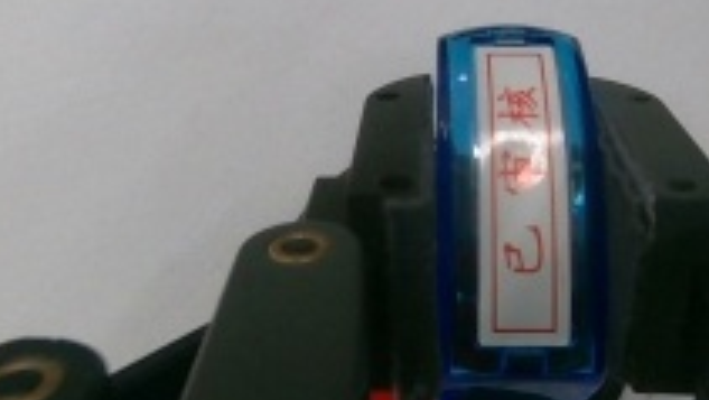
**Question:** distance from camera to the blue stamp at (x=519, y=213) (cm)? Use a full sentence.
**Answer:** In camera coordinates, the blue stamp at (x=519, y=213) has a depth of 9.6 cm.

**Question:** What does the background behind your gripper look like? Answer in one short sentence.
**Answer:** It is a plain, pale grey or white surface.

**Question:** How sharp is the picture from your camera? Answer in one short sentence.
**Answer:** The picture is somewhat blurry and grainy.

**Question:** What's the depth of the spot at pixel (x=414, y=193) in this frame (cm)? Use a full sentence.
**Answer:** The z-distance from the camera to the spot at pixel (x=414, y=193) is 8.7 cm.

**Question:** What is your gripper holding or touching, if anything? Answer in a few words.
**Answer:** A blue plastic self-inking stamp

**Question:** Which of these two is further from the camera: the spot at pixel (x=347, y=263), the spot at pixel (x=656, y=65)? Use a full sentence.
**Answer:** Comparing the spot at pixel (x=656, y=65) and the spot at pixel (x=347, y=263), the more distant object is the spot at pixel (x=656, y=65).

